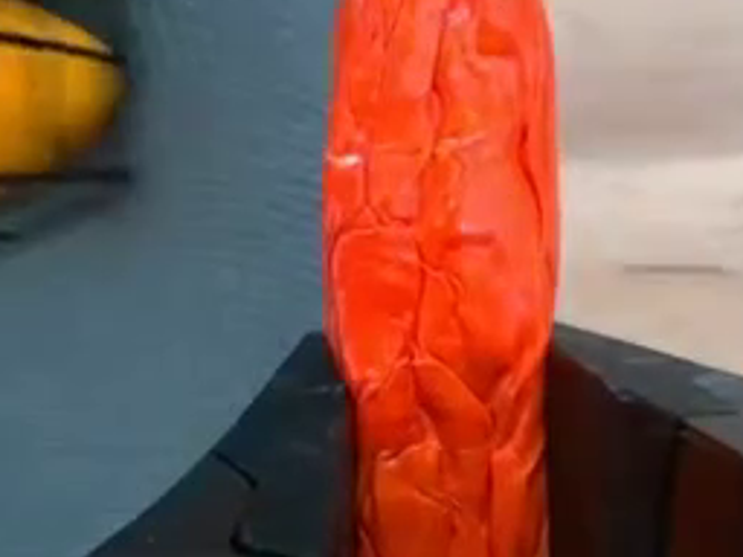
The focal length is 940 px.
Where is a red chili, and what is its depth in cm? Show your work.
Pixel: (442, 120)
Edge pixels: (324, 211), (559, 202)
Apparent size = √((559 − 324)² + (211 − 202)²) = 235 px
True size ≈ 2.2 cm
Depth = focal length × true size / apparent size = 940 × 2.2 / 235 = 8.8 cm
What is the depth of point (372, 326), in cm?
8.6
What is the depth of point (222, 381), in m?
0.217
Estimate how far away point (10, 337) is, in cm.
24.1
